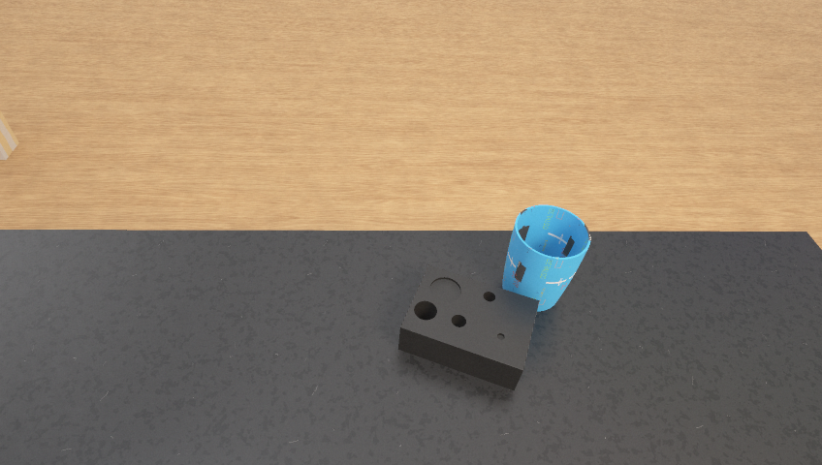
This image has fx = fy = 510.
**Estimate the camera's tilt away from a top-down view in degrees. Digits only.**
44

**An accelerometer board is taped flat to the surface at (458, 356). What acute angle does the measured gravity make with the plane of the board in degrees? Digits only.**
0

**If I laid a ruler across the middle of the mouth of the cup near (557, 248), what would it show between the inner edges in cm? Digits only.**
9

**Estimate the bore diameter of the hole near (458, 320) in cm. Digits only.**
2

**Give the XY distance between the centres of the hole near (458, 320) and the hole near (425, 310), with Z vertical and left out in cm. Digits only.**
4

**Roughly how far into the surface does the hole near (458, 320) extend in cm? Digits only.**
2

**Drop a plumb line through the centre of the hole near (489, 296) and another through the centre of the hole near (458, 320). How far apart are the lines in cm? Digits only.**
5

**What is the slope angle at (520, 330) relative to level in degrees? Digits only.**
0

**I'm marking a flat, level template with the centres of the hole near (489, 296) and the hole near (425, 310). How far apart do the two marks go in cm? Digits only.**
8

